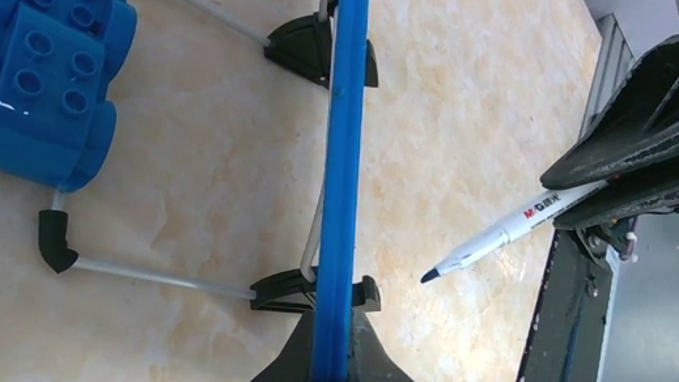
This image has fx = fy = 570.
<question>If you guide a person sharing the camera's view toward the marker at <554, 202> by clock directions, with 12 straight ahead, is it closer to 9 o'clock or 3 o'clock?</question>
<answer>3 o'clock</answer>
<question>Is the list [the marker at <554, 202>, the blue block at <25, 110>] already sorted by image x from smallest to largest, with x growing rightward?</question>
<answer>no</answer>
